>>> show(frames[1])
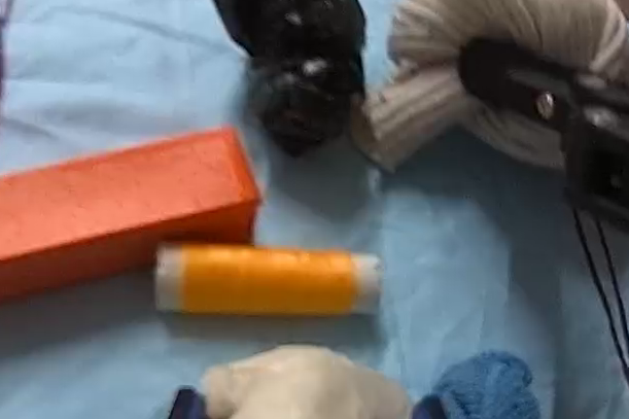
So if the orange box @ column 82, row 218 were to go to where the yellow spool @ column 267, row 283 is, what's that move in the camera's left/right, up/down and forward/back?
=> Right 4.3 centimeters, down 1.6 centimeters, forward 1.4 centimeters.
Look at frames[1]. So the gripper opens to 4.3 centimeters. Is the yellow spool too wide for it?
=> No.
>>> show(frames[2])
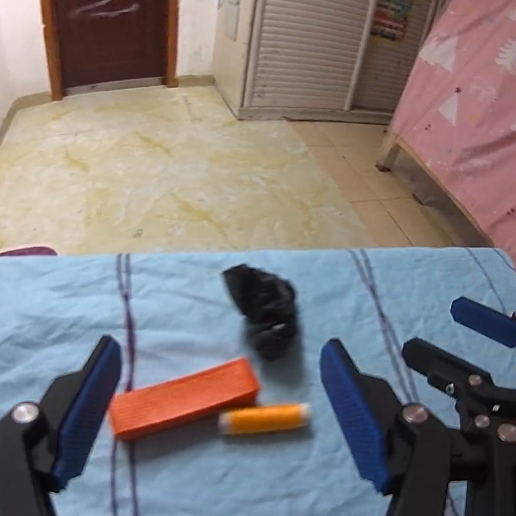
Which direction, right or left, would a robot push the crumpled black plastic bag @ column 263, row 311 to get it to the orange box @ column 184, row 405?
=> Left.
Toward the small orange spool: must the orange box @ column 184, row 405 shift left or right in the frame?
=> Right.
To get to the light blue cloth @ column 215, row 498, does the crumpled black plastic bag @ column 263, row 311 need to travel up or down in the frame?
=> Down.
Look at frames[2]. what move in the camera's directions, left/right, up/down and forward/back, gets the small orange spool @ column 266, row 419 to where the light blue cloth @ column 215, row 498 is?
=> Left 3.0 centimeters, down 4.4 centimeters, back 2.3 centimeters.
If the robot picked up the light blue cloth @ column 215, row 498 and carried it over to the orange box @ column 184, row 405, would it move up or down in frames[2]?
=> Up.
